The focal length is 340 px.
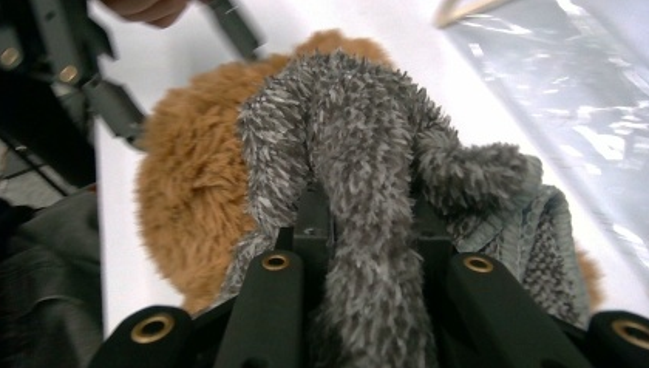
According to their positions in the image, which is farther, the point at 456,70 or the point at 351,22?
the point at 351,22

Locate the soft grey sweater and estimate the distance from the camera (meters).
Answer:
(345, 144), 0.093 meters

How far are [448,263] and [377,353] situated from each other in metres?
0.02

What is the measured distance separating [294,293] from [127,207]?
0.24 m

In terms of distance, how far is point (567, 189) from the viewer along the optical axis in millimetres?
209

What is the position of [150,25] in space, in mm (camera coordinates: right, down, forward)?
(-108, -99, 207)

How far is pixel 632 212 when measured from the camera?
0.644 feet

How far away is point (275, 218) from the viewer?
0.10 metres

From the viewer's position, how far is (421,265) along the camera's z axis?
76 mm

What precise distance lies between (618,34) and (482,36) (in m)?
0.10

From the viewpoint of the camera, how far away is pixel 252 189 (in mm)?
112

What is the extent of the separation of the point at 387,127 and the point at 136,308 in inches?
8.22

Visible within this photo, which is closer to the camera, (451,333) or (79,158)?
(451,333)

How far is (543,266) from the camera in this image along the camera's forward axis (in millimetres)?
107

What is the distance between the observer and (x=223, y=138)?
161 mm

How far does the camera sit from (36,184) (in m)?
1.16

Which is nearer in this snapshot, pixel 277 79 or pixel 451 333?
pixel 451 333

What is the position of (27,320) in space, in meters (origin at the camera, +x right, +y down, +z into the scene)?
(-0.235, 0.108, 0.264)
